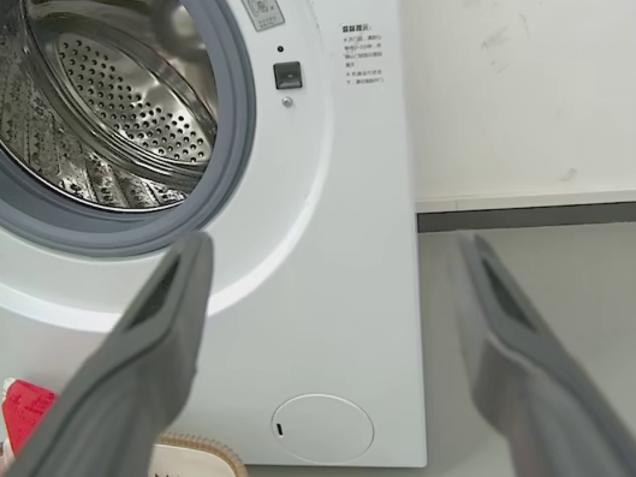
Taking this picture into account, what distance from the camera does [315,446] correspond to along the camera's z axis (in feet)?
2.25

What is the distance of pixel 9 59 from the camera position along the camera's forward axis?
0.83 m

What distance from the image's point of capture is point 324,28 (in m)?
0.45

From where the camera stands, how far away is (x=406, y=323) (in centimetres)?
57.9

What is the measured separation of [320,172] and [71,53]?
0.56m

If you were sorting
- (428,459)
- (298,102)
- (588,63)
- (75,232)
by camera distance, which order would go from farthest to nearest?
(588,63) > (428,459) > (75,232) > (298,102)

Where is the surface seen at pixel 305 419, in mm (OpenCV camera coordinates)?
(-14, 200, 666)

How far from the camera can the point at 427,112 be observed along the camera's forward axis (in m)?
1.07

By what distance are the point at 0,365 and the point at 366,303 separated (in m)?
0.43

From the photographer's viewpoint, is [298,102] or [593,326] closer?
[298,102]

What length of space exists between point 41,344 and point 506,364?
2.178 ft

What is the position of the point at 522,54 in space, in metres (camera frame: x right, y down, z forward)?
(0.347, -0.314, 1.007)

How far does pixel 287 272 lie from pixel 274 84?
0.575ft

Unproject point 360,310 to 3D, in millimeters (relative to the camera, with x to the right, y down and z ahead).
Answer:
(40, 69, 580)

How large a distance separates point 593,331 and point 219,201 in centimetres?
62.4

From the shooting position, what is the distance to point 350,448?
68.2cm

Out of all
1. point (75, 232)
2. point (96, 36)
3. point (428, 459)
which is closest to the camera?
point (75, 232)

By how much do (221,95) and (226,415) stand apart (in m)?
0.36

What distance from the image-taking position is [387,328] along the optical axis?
588mm

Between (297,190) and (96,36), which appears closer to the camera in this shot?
(297,190)

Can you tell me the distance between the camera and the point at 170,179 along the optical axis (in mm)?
932

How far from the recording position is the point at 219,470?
0.59 meters

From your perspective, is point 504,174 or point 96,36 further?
point 504,174
